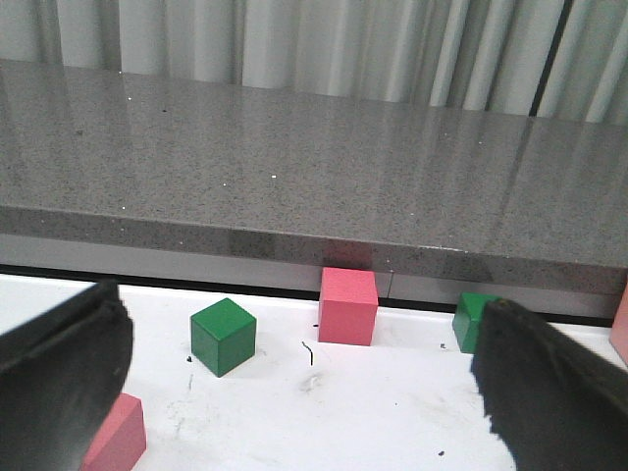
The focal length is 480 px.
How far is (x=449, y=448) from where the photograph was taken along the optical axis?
433mm

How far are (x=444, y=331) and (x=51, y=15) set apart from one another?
1.068 meters

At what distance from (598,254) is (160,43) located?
3.126 ft

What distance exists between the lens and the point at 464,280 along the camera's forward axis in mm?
573

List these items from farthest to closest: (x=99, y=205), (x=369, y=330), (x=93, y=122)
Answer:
1. (x=93, y=122)
2. (x=99, y=205)
3. (x=369, y=330)

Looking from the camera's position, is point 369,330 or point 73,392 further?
point 369,330

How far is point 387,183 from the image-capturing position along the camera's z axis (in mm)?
695

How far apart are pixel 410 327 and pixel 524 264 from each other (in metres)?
0.149

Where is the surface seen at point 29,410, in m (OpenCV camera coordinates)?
(-0.041, 0.028, 0.070)

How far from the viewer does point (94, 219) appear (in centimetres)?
54.8

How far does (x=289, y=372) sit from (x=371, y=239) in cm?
17.1

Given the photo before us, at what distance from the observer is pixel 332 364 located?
506 millimetres

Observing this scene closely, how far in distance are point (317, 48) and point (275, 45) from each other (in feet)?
0.310

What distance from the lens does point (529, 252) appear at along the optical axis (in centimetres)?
56.3

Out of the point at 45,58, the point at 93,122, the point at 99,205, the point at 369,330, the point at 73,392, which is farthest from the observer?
the point at 45,58

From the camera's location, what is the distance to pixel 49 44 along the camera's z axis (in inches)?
43.83

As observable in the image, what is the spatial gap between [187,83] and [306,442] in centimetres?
85.0

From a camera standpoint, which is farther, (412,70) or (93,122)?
(412,70)

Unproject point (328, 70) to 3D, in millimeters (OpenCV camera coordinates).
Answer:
(30, -324, 1087)

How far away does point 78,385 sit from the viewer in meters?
0.080

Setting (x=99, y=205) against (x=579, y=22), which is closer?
(x=99, y=205)

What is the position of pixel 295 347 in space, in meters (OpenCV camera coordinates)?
(-0.021, 0.145, 0.522)

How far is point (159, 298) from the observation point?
571mm
